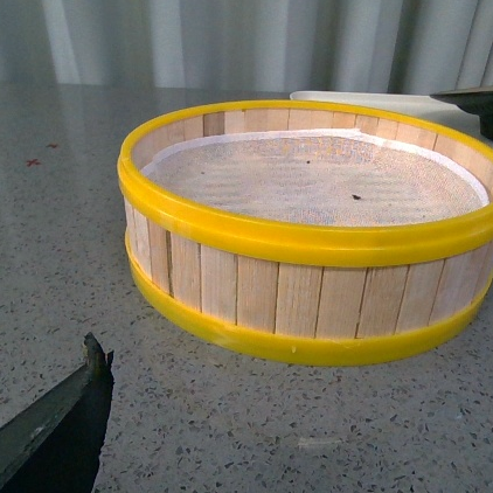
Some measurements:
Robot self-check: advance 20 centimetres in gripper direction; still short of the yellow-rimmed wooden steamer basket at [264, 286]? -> No.
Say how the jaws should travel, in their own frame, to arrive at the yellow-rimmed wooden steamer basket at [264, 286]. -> Left 0.7 centimetres, down 3.1 centimetres, forward 8.6 centimetres.
